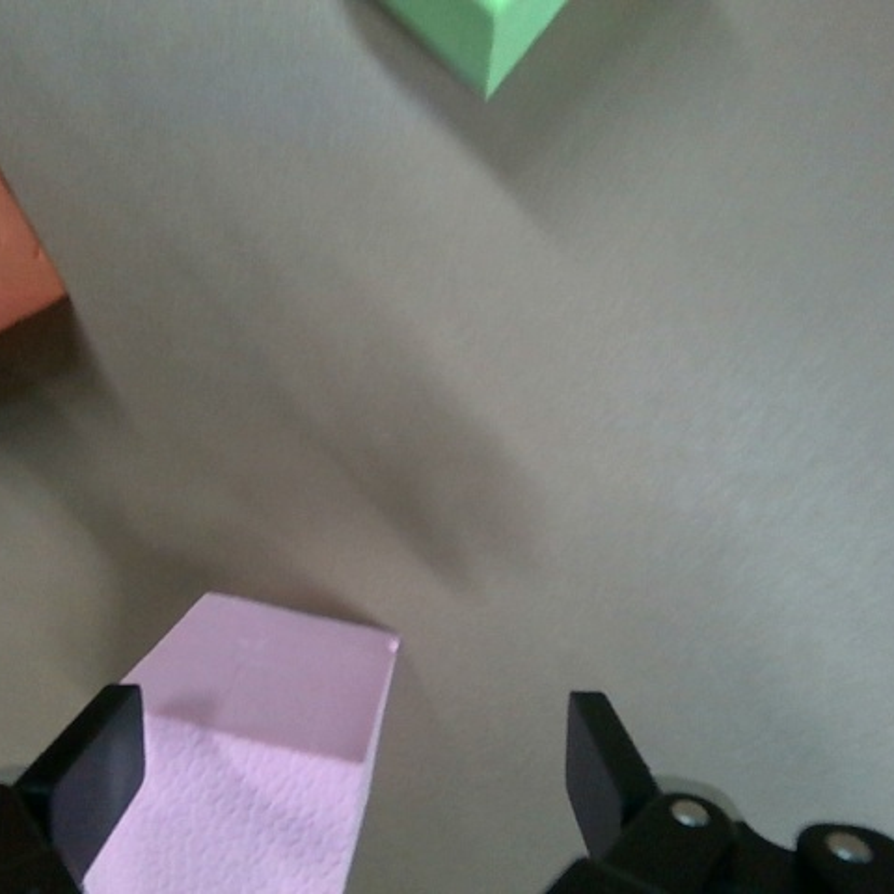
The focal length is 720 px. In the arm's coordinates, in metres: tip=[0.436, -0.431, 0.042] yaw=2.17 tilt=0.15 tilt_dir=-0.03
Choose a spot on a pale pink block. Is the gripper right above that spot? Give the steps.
Pale pink block: at (267, 697)
Where the gripper would land: (357, 727)
Gap right in the image ≈ -0.022 m
Gap up in the image ≈ 0.004 m
Image right, in the arm's axes = (cos(yaw), sin(yaw)) = (cos(2.17), sin(2.17)) = (-0.564, 0.826)
Image up, in the arm's axes = (-sin(yaw), cos(yaw)) = (-0.826, -0.564)
Move = gap right * image right + gap up * image up = -0.022 * (-0.564, 0.826) + 0.004 * (-0.826, -0.564) = (0.009, -0.020) m
New position = tip + move = (0.436, -0.431) + (0.009, -0.020) = (0.445, -0.451) m
Distance to move = sqrt(0.009^2 + (-0.020)^2) = 0.022 m
Lined up (within 0.02 m)? 0.022 >= 0.02, so no
